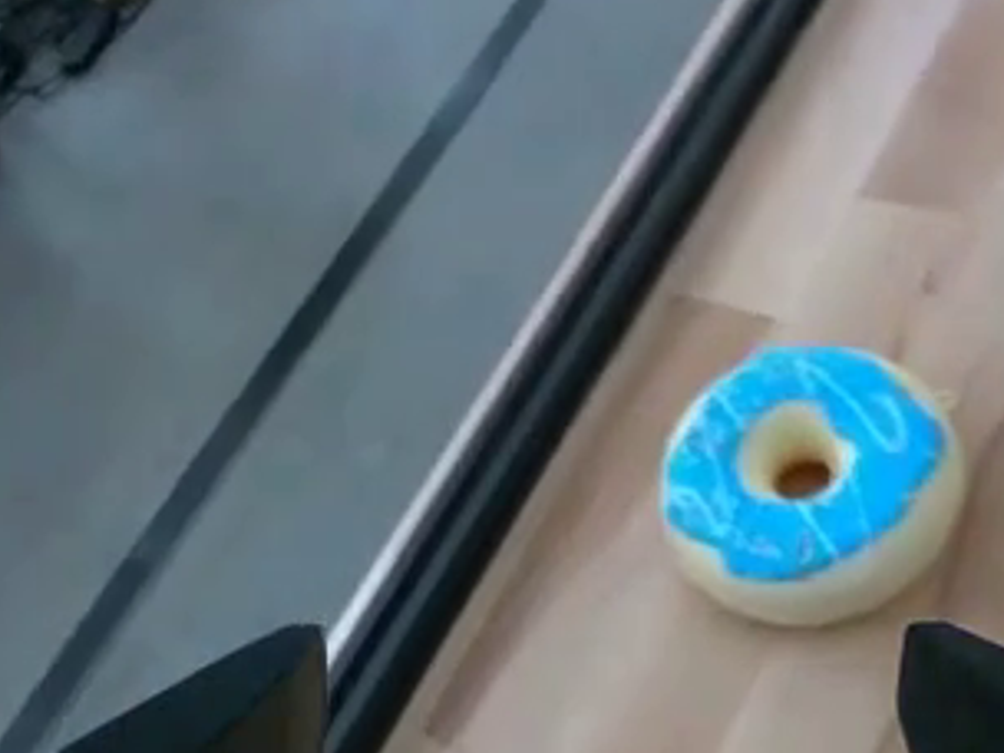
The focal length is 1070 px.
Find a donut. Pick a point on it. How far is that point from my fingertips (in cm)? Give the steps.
Where the fingertips would meet: pixel (619, 662), depth ≈ 11.0 cm
Donut: pixel (817, 470), depth ≈ 30.9 cm
Ahead = object depth - fingertip depth = 30.9 - 11.0 = 19.9 cm
Right of the fingertips ≈ 7.6 cm
Down from the fingertips ≈ -2.0 cm
Distance = sqrt(ahead^2 + right^2 + down^2) = sqrt(19.9^2 + 7.6^2 + (-2.0)^2) = 21.4 cm
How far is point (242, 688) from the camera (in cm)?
8.6
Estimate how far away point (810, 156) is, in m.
0.380
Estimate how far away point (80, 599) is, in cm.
165.9
